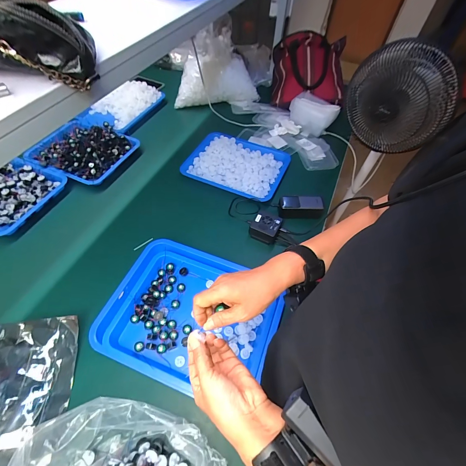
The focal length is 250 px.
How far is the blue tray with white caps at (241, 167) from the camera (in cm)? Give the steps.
Edges: (192, 152), (280, 182)
True size ~ 32.8 cm
Size in pixels = sqrt((280 - 192)**2 + (182 - 152)**2) = 93 px
Depth = focal length * true size / size in pixels = 250 * 32.8 / 93 = 88.2 cm
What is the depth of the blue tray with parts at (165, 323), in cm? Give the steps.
Edges: (103, 306), (259, 380)
True size ~ 40.0 cm
Size in pixels = sqrt((259 - 103)**2 + (380 - 306)**2) = 173 px
Depth = focal length * true size / size in pixels = 250 * 40.0 / 173 = 57.8 cm
